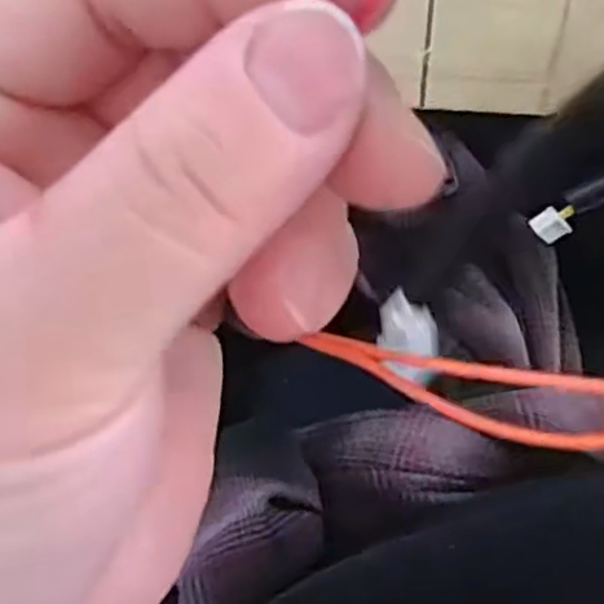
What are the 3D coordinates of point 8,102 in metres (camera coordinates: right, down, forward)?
(-0.037, -0.025, 0.099)

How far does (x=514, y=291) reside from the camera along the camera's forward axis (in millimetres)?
317

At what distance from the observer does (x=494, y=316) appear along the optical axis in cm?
31.0

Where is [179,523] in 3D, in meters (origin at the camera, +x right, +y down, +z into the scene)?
(-0.020, 0.035, 0.133)

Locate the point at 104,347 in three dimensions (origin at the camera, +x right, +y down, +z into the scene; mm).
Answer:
(-21, 5, 86)

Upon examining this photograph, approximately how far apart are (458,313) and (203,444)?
19.1 centimetres

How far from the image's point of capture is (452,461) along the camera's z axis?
28.3cm

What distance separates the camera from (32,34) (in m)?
0.10

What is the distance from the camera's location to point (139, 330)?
87 mm

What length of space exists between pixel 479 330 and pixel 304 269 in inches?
8.21

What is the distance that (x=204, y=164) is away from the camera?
0.276ft

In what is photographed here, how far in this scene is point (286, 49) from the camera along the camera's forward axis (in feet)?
0.29

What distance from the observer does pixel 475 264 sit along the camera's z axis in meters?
0.32

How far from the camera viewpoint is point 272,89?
0.284 ft
